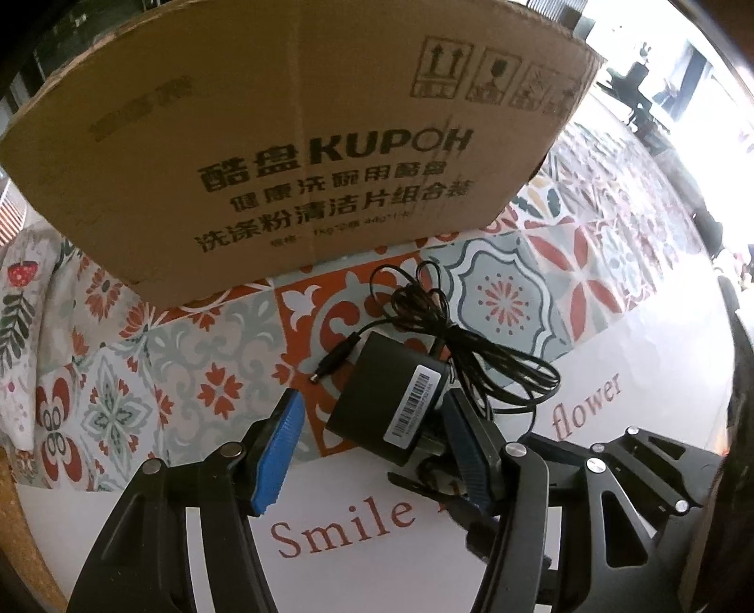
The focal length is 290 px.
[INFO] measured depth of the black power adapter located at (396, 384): 12.5 centimeters
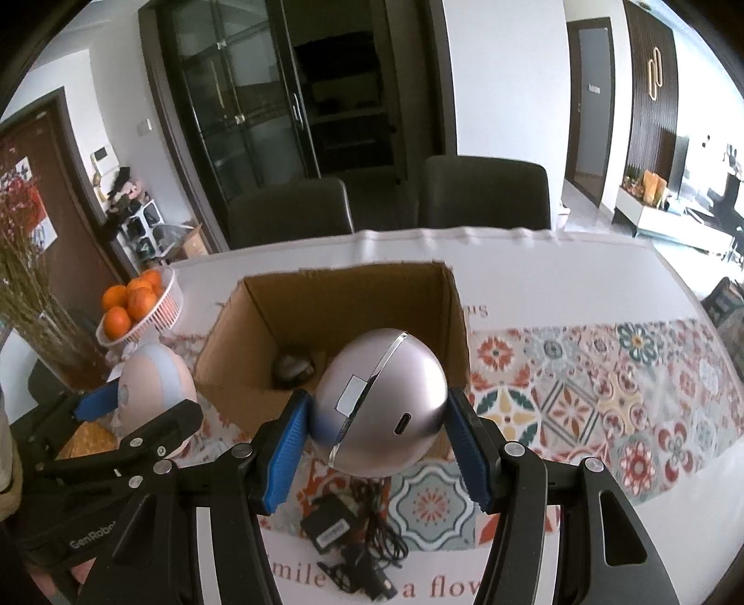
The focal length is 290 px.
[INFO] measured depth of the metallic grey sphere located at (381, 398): 10.1 centimeters
